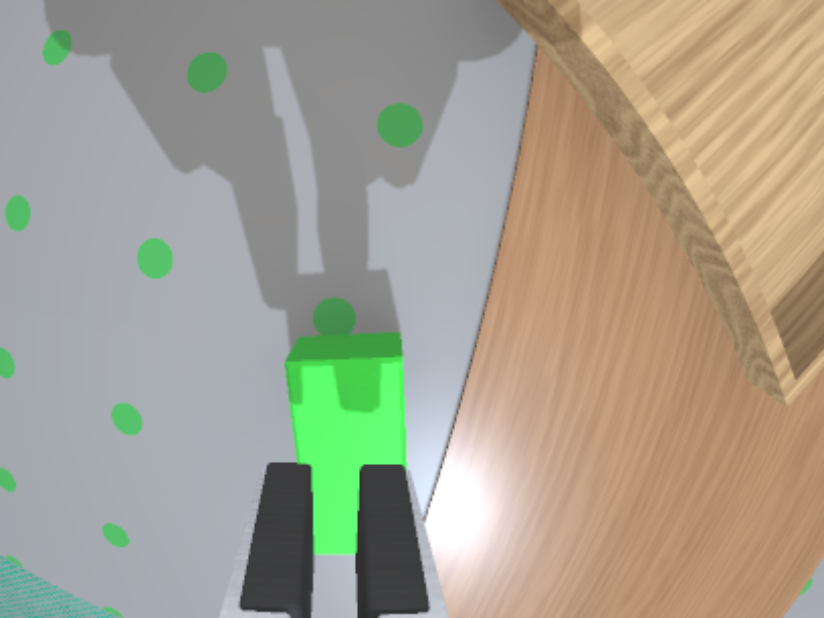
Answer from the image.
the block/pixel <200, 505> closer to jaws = block
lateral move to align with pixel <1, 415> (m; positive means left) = +0.13
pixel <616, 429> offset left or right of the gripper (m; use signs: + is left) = -0.09
